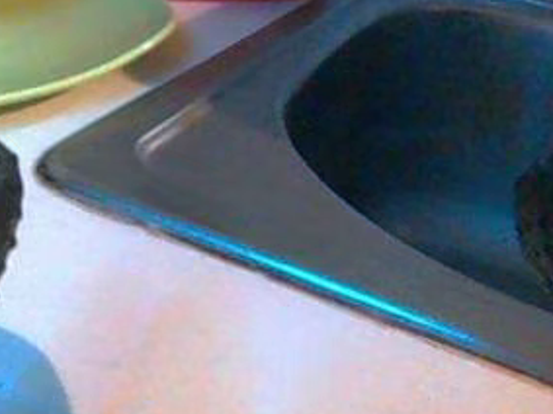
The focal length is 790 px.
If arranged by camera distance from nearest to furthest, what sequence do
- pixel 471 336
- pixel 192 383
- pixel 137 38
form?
1. pixel 192 383
2. pixel 471 336
3. pixel 137 38

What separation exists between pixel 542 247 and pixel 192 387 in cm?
8.2

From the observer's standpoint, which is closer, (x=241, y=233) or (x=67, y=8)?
(x=241, y=233)

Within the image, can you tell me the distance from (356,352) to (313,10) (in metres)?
0.27

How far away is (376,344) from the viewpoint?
0.584 ft

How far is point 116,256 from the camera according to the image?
188 mm

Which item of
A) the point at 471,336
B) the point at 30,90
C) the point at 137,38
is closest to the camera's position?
the point at 471,336

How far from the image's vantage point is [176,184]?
0.721ft

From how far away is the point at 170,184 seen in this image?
219 millimetres

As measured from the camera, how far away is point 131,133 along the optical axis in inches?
9.47

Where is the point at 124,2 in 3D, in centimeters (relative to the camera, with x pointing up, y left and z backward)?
(8.5, 6.3, -31.5)

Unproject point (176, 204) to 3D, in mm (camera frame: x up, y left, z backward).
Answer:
(1, 27, -211)

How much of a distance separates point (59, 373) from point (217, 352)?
0.106 ft

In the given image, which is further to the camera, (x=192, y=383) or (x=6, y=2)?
(x=6, y=2)

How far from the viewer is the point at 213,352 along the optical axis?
16.6cm

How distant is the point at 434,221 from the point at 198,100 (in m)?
0.28

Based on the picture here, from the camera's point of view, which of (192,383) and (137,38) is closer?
(192,383)

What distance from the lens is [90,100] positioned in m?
0.26

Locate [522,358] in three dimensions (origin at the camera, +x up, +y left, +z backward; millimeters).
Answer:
(-33, -54, -182)

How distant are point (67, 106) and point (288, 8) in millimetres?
182

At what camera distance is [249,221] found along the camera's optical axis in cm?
21.1

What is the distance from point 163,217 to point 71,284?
0.115 feet

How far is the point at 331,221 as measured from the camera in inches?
8.71
